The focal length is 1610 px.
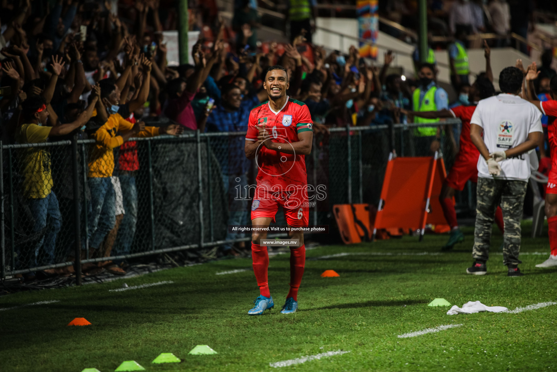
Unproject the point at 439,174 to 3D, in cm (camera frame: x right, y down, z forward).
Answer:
(265, -19, 2661)

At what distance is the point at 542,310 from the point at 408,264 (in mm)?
7078

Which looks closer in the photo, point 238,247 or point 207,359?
point 207,359

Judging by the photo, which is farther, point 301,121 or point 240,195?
point 240,195

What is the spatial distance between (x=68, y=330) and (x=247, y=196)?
35.3 ft

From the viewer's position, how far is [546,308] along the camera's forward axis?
14.9 meters

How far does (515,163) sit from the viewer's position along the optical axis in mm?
18219

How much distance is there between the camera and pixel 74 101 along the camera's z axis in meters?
21.1

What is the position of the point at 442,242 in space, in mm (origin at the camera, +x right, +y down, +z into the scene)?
(2647, 912, 26078)

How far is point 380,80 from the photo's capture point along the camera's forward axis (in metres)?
33.2

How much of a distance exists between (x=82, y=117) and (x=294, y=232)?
5.51 metres

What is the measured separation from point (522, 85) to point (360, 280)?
3000 mm

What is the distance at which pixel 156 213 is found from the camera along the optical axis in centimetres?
2242

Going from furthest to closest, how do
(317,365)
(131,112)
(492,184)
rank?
1. (131,112)
2. (492,184)
3. (317,365)

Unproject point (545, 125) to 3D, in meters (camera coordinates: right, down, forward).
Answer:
(4.73, -1.07, 28.58)

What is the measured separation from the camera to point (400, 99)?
32.4 m

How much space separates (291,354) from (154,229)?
10.6 m

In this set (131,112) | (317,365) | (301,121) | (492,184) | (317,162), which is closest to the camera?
(317,365)

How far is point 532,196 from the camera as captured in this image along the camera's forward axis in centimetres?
3136

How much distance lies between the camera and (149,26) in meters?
35.9

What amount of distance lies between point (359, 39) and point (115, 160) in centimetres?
2539

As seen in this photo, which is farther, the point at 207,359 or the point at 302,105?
the point at 302,105

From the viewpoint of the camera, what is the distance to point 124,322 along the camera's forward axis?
14.9 metres
